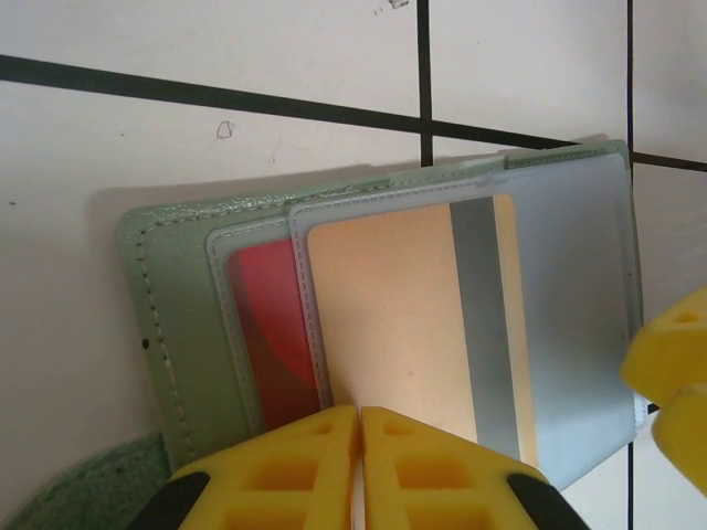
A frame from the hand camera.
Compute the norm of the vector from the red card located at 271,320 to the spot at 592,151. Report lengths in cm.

The segment joining the red card located at 271,320 and the spot at 592,151 has a length of 12.0cm.

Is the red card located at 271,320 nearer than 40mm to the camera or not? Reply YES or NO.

NO.

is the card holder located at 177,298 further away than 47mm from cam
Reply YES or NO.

YES.

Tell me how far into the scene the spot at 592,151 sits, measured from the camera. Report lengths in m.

The estimated depth of the spot at 592,151 from the camera is 0.142m.

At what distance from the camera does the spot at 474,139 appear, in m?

The camera sees the spot at 474,139 at a depth of 0.120m.

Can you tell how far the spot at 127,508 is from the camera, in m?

Seen from the camera, the spot at 127,508 lies at a depth of 0.078m.

